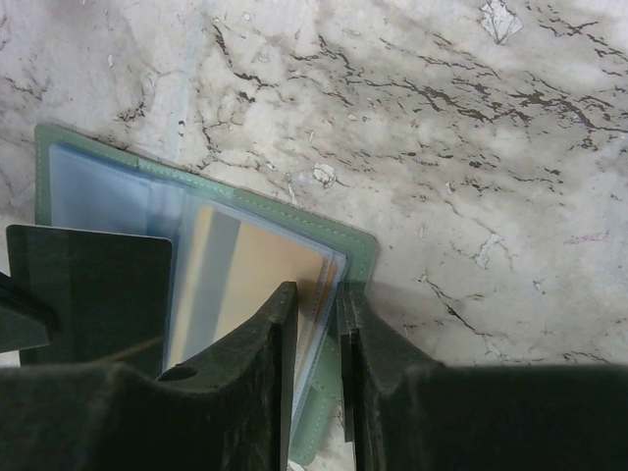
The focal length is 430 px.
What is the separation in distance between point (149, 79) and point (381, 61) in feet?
0.299

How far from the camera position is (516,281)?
0.128 meters

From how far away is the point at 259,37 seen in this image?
14.2 centimetres

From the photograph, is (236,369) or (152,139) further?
(152,139)

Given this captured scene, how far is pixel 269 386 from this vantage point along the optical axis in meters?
0.078

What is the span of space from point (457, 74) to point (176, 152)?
10.8 cm

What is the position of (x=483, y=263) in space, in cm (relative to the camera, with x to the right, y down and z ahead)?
(5.3, 0.9, 13.1)

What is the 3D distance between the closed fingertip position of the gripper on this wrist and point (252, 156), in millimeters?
54

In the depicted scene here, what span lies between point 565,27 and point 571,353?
94 millimetres

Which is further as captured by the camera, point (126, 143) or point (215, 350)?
point (126, 143)

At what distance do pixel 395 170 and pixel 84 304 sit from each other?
0.426 feet

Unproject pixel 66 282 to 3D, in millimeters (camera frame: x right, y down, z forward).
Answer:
(-94, 18, 166)

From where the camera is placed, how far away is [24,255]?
0.159 m

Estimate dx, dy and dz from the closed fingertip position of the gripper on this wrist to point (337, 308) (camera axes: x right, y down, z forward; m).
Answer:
(0.007, 0.007, 0.006)

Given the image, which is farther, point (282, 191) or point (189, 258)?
point (189, 258)

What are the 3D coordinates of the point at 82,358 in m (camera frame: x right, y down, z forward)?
(-0.093, 0.050, 0.176)

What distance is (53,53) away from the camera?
0.182m

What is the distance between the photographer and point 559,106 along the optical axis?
11.1cm

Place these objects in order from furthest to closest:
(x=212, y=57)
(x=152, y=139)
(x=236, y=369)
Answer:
(x=152, y=139) → (x=212, y=57) → (x=236, y=369)

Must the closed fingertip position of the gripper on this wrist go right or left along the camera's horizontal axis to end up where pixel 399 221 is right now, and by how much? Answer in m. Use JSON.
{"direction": "right", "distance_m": 0.026}

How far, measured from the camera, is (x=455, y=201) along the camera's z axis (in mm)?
129

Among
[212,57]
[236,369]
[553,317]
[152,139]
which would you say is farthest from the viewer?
[152,139]

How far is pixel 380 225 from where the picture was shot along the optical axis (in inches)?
5.59

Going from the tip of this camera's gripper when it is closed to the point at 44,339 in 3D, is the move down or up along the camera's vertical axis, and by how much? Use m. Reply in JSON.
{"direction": "down", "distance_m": 0.020}

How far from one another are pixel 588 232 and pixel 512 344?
0.141 ft

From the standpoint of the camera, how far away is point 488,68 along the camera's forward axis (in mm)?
116

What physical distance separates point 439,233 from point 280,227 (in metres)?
0.057
